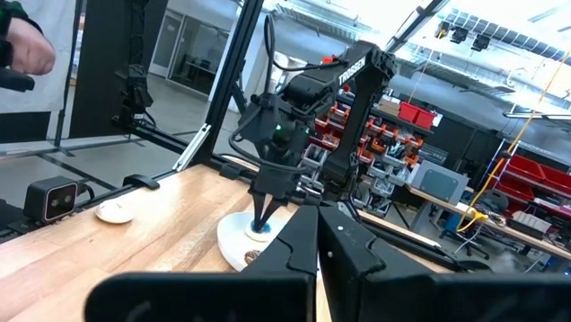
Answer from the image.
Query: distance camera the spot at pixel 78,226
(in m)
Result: I'd estimate 0.374 metres.
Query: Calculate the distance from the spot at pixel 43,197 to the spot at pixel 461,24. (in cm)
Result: Looks like 414.6 centimetres.
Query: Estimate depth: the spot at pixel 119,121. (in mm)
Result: The depth is 794 millimetres.
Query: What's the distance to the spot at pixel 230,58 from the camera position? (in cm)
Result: 69.3 centimetres, roughly.
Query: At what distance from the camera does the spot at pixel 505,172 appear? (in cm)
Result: Maybe 351.3 centimetres.
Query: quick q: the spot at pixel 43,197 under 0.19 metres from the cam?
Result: no
